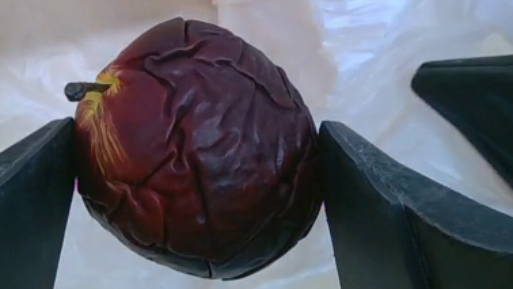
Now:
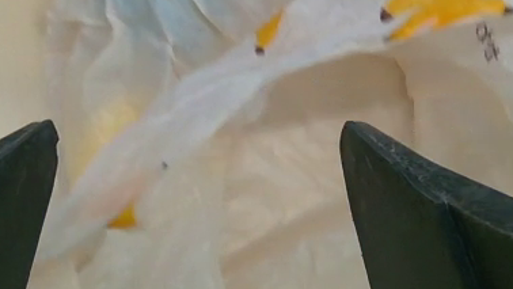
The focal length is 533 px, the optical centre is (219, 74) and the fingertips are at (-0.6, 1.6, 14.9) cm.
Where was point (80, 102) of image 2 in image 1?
out of view
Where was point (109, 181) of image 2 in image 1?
out of view
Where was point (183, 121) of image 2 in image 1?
out of view
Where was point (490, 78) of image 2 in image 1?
out of view
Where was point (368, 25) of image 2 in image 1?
out of view
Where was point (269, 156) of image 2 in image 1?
[36, 93]
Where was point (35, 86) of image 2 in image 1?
out of view
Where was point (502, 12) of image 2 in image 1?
out of view
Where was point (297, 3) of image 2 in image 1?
out of view
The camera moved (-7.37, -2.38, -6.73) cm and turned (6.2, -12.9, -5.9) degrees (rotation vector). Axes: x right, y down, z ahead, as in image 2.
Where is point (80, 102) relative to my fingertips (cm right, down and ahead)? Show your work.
Match in image 1: out of view, so can't triangulate
Depth ≈ 33.2 cm
Right of the camera = (x - centre x) * depth / focal length = (80 - 219) * 33.2 / 533 = -8.7 cm
Down from the camera = (y - centre y) * depth / focal length = (102 - 74) * 33.2 / 533 = 1.7 cm
Offset = (right, down, depth) - fingertips = (-8.7, 1.7, 33.2) - (-0.6, 1.6, 14.9) = (-8.1, 0.1, 18.3) cm
Between the fingers? no
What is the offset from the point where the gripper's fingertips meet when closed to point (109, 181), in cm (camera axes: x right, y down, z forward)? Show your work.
Match in image 1: out of view, so can't triangulate
Depth ≈ 22.4 cm
Right of the camera = (x - centre x) * depth / focal length = (109 - 219) * 22.4 / 533 = -4.6 cm
Down from the camera = (y - centre y) * depth / focal length = (181 - 74) * 22.4 / 533 = 4.5 cm
Offset = (right, down, depth) - fingertips = (-4.6, 4.5, 22.4) - (-0.6, 1.6, 14.9) = (-4.0, 2.9, 7.5) cm
Between the fingers? no
